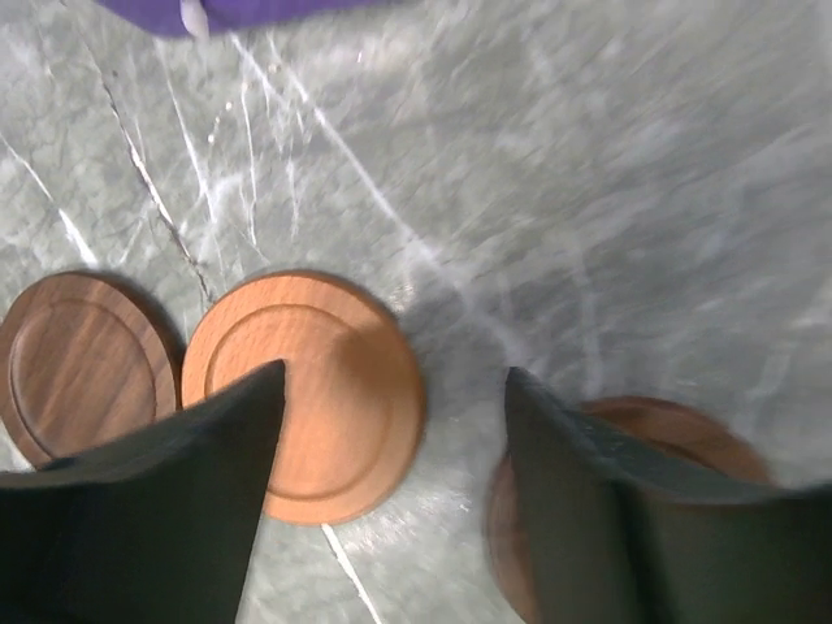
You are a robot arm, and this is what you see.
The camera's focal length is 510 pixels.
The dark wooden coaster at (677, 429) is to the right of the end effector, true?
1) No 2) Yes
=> 2) Yes
